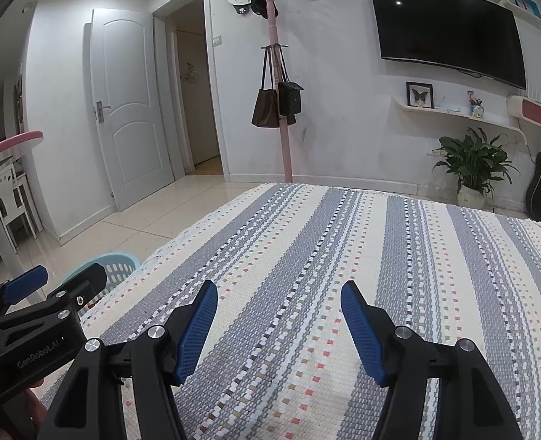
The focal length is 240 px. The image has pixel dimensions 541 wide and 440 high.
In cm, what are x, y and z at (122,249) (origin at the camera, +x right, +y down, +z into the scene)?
(-87.5, 16.4, 118.7)

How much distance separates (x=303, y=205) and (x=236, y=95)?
1592 mm

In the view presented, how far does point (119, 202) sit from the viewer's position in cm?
178.7

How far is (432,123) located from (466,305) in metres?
1.450

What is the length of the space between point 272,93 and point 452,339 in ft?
4.623

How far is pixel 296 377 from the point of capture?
151 millimetres

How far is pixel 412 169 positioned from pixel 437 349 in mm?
1598

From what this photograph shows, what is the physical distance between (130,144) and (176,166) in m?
0.663

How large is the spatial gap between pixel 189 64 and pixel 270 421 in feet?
11.362

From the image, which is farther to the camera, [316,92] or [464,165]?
[316,92]

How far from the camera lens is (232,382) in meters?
0.152

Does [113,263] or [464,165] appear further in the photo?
[464,165]

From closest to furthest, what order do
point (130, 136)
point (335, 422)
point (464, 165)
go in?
point (335, 422) < point (464, 165) < point (130, 136)

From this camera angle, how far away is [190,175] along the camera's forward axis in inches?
100.01

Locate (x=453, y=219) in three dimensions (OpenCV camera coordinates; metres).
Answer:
(0.316, -0.005, 0.318)

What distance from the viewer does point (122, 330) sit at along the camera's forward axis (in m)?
0.199

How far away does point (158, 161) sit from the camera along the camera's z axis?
7.092ft

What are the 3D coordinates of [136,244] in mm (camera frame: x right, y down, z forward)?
(-789, 137, 1215)

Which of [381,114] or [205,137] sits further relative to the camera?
[205,137]

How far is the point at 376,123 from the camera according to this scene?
1.324 metres

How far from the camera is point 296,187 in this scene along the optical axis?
18.65 inches

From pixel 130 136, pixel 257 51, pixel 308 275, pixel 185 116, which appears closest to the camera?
pixel 308 275

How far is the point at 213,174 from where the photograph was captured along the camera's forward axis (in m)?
2.379
